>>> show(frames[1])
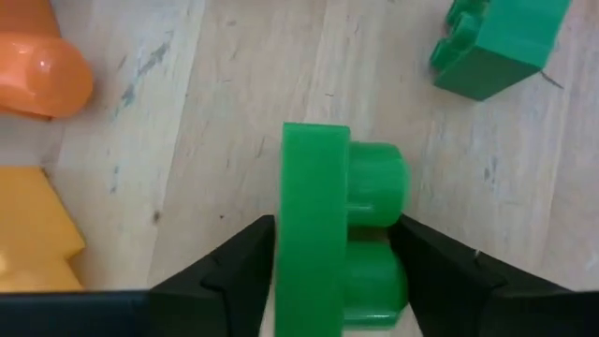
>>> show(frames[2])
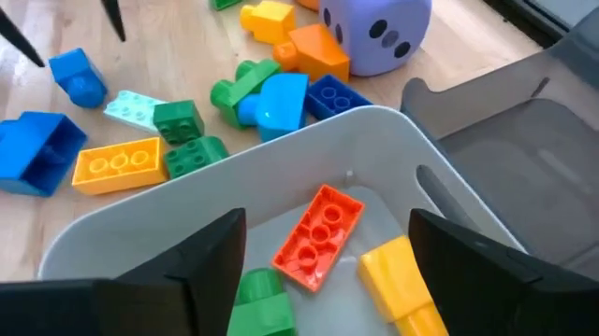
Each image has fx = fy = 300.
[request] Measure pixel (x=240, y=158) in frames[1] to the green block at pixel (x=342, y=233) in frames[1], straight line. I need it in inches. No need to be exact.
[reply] About 2 inches, straight-line.
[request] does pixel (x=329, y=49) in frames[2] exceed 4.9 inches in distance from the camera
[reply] Yes
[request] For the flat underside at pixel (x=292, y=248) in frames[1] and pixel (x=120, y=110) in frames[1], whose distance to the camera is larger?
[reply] The more distant is pixel (x=120, y=110) in frames[1].
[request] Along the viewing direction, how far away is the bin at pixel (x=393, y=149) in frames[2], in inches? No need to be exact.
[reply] 7 inches from the camera.
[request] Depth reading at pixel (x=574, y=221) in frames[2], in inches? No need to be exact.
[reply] The depth is 8 inches.
